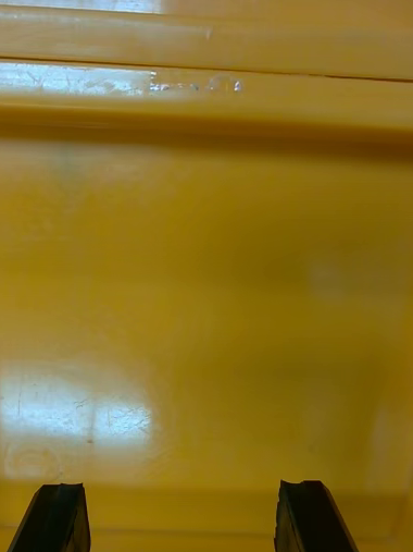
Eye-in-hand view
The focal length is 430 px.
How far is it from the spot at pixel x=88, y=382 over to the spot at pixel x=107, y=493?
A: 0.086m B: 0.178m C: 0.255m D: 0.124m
A

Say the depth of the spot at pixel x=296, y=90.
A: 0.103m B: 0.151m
B

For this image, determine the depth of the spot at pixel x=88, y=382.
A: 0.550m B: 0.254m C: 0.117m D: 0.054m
B

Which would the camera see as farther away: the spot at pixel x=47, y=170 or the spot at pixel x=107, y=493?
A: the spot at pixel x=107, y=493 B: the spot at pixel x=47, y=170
A

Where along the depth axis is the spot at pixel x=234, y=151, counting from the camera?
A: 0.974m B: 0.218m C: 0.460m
B

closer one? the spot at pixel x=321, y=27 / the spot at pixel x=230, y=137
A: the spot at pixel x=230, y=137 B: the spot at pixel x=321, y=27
B

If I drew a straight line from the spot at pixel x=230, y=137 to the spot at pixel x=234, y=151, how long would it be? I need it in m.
0.007m.

